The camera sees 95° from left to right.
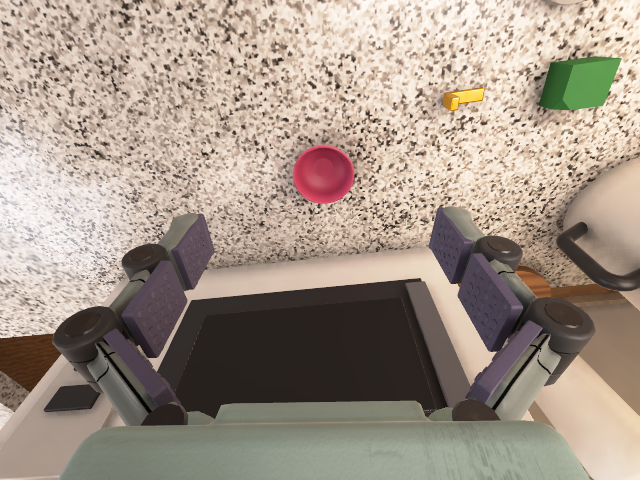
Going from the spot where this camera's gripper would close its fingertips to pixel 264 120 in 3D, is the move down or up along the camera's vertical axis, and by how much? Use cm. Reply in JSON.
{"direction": "up", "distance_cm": 16.0}

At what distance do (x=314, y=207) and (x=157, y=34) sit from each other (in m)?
0.30

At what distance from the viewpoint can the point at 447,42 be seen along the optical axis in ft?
1.15

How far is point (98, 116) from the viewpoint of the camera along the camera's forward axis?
397mm

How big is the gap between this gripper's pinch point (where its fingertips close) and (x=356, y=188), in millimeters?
334

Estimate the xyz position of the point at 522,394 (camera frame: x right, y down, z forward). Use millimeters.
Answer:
(48, 37, 69)

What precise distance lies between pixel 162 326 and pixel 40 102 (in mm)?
479

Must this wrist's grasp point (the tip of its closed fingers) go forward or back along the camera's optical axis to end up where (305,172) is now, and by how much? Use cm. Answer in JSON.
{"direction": "forward", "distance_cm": 29.1}

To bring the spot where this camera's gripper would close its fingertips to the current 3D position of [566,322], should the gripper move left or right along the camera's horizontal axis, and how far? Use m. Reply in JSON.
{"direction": "right", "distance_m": 0.065}

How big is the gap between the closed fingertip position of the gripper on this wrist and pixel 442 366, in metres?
0.28

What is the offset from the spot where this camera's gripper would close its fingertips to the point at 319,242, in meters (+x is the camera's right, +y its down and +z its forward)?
(-0.001, 0.010, 0.380)

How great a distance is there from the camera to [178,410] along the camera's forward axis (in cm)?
5.2

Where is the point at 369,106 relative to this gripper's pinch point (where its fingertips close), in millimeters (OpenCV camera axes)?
(66, -175, 252)

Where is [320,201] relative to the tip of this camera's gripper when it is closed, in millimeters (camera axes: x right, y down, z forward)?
(0, -52, 289)

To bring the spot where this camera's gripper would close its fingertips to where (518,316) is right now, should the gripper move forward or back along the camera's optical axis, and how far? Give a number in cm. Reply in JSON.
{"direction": "back", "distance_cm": 5.4}

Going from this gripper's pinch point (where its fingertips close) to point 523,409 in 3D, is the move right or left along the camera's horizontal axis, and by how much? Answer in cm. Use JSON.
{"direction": "right", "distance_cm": 4.7}

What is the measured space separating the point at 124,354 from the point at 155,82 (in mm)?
412

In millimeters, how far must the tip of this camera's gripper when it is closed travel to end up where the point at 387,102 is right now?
319

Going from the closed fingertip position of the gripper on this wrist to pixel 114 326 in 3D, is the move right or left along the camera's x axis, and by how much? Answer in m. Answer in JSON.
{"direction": "left", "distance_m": 0.059}

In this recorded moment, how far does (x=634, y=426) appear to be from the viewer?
36.0 centimetres
